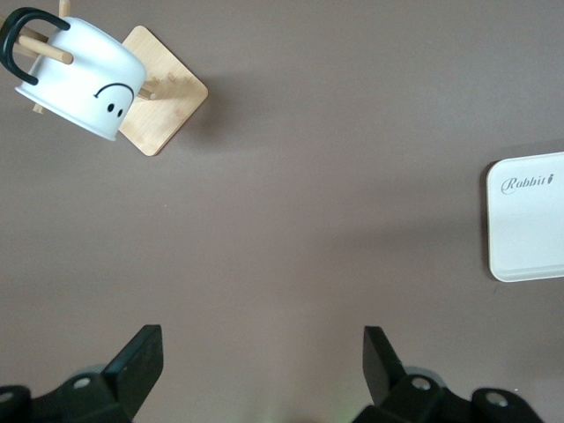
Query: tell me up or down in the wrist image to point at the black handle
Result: To face the black handle head-on, the arm should shift in its camera frame up.
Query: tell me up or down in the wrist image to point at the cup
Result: To face the cup head-on, the arm should shift in its camera frame up.
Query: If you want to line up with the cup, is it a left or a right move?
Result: Compared with the jaws, the cup is off to the left.
